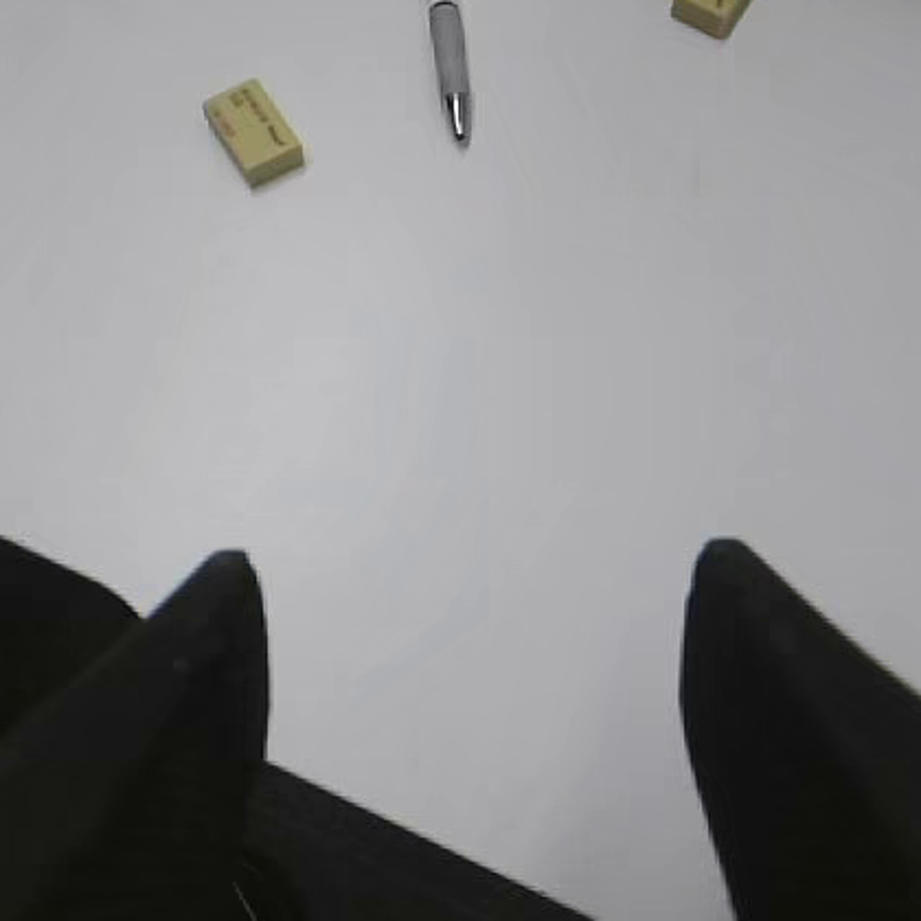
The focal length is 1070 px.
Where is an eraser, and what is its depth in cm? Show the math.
Position in the image: (253, 130)
Edges: (226, 90), (282, 174)
Apparent size = √((282 − 226)² + (174 − 90)²) = 101 px
Actual size ≈ 3.4 cm
Distance from the camera = focal length × actual size / apparent size = 1070 × 3.4 / 101 = 36.0 cm
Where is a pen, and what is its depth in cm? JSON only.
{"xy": [448, 20], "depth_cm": 38.4}
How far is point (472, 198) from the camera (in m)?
0.37
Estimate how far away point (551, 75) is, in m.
0.39
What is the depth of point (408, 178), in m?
0.37
